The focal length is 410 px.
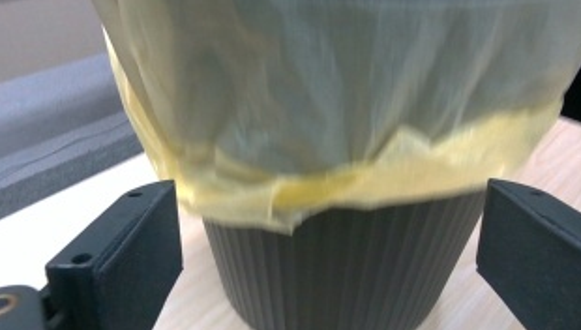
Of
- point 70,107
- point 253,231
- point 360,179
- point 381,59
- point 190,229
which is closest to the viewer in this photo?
point 381,59

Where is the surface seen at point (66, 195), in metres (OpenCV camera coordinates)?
(-0.237, 0.033, 0.435)

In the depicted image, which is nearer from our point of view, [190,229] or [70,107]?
[190,229]

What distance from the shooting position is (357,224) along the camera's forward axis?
198mm

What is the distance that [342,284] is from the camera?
0.231 meters

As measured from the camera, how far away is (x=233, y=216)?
171 millimetres

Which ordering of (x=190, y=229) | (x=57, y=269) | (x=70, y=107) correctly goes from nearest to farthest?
(x=57, y=269) < (x=190, y=229) < (x=70, y=107)

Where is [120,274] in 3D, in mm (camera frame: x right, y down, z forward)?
(-29, 19, 70)

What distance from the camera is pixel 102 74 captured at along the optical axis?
84.19 inches

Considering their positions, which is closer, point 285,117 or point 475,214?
point 285,117

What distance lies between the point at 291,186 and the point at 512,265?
0.088 metres

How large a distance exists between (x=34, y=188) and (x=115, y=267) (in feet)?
5.244

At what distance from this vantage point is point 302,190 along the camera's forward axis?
6.18 inches

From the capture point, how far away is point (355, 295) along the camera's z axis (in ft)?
0.782

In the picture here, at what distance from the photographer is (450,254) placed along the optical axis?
9.73 inches

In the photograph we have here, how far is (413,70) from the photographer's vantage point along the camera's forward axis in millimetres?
132

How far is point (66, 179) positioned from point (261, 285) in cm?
143.1

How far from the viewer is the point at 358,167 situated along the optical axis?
15.2 cm

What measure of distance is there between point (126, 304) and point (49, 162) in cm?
170.9

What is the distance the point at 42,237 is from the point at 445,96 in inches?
15.46

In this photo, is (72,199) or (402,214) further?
(72,199)

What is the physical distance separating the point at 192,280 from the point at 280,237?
0.165m

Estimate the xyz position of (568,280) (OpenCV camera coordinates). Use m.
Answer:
(0.049, 0.020, 0.069)
